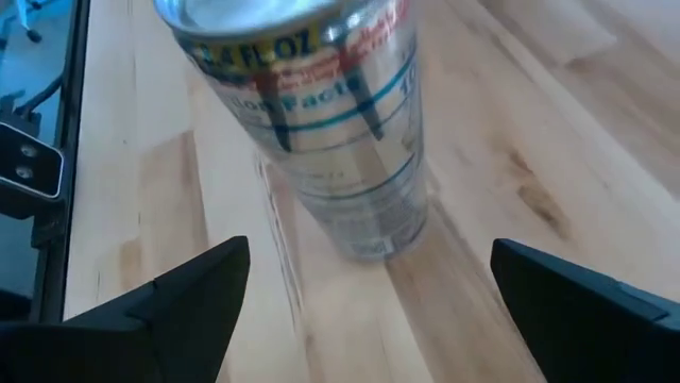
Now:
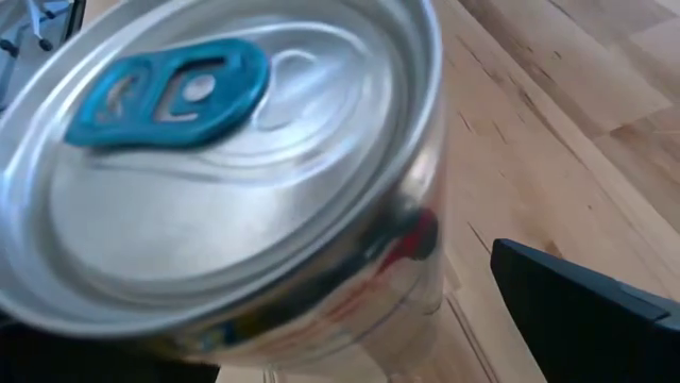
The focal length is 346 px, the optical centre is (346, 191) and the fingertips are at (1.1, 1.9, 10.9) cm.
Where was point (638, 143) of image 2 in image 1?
[587, 73]
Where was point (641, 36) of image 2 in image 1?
out of view
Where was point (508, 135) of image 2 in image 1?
[478, 70]
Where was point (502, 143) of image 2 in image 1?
[474, 78]
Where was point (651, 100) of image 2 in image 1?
[599, 36]
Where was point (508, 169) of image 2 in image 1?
[480, 99]
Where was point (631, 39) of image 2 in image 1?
out of view
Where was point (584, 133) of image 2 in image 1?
[543, 66]
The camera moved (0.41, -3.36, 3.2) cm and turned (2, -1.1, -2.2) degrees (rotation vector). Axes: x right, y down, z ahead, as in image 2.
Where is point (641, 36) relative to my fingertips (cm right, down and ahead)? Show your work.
In image 1: out of view, so can't triangulate
Depth by eye ≈ 19.2 cm
Right of the camera ≈ 16.5 cm
Down from the camera ≈ -8.7 cm
Offset = (right, down, depth) − fingertips = (16.5, -8.7, 19.2) − (1.1, 1.9, 10.9) = (15.4, -10.6, 8.3) cm
Would closing now pinch that exact spot? no
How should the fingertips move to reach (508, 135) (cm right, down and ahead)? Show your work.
In image 1: (478, 70)
Lens distortion: small
Corrected for the turn = (478, 70) rotated by (-2, 1.1, 2.2) degrees = (488, 88)
Shift in y = 88 − 135 = -47 px
Pixels from centre = 88 − 191 = -103 px
Depth = (focal length × move down − pixels from centre × move ahead) / shift = (346 × (-3.36) − (-103) × 3.2) / (-47) = (-1162.56 − (-329.6)) / (-47) = -832.96 / (-47) = 17.7 cm
Right of the camera = (x − centre x) × depth / focal length = (508 − 346) × 17.7 / 346 = 8.3 cm
Down from the camera = (y − centre y) × depth / focal length = (135 − 191) × 17.7 / 346 = -2.9 cm
Offset = (right, down, depth) − fingertips = (8.3, -2.9, 17.7) − (1.1, 1.9, 10.9) = (7.2, -4.8, 6.8) cm
Would closing now pinch that exact spot? no
